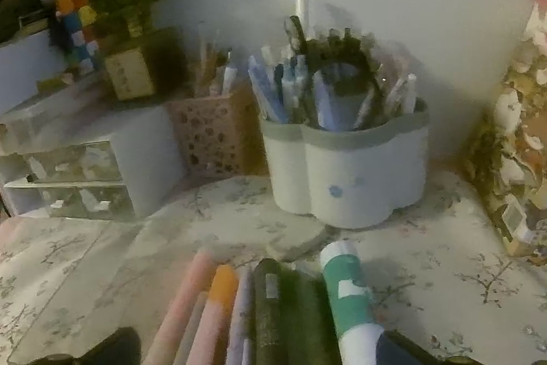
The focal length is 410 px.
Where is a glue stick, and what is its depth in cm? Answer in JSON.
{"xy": [349, 325], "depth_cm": 22.6}
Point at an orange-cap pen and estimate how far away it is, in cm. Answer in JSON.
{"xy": [208, 341], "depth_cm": 24.2}
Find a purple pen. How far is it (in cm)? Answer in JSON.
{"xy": [237, 352], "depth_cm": 23.4}
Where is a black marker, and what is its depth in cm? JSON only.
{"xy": [269, 341], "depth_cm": 22.5}
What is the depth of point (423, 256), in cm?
29.6
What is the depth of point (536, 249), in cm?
25.6
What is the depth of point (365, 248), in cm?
31.5
